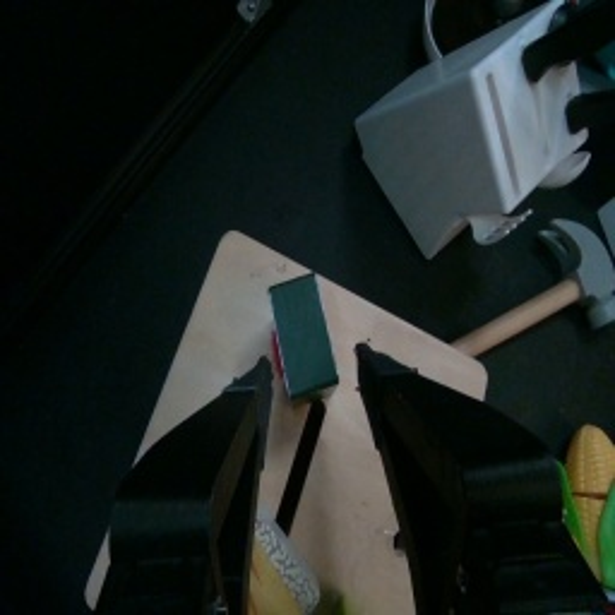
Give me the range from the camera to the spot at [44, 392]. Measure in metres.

0.278 metres.

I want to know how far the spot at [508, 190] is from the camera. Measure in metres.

The spot at [508, 190] sits about 0.212 metres away.

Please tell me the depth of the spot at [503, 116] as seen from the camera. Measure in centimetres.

Close to 20.4 centimetres.

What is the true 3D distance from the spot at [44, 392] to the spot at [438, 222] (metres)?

Looks like 0.303 metres.

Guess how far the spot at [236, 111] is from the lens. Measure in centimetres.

It's 31.9 centimetres away.

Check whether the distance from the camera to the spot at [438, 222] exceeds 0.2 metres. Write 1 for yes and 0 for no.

1

